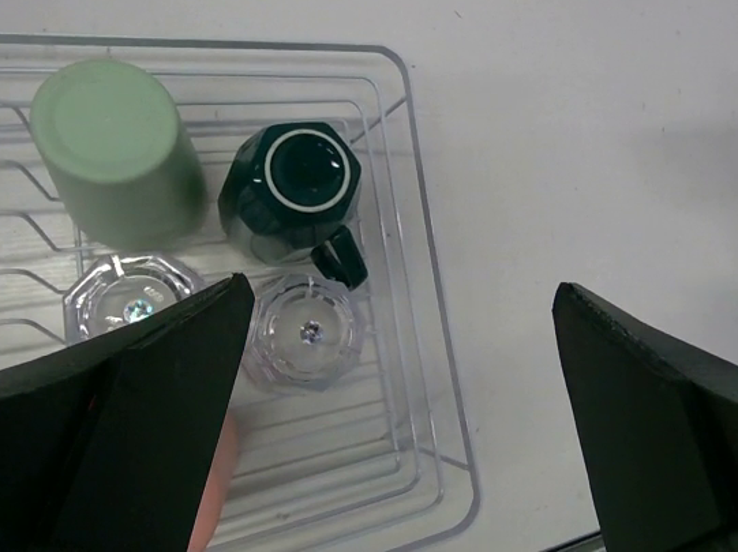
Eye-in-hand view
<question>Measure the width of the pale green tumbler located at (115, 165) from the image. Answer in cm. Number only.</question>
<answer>6.3</answer>
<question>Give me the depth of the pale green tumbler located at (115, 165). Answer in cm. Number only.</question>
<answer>24.0</answer>
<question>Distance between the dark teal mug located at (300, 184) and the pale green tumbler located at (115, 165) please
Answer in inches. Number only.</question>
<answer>3.5</answer>
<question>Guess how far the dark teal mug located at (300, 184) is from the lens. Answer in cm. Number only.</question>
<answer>28.9</answer>
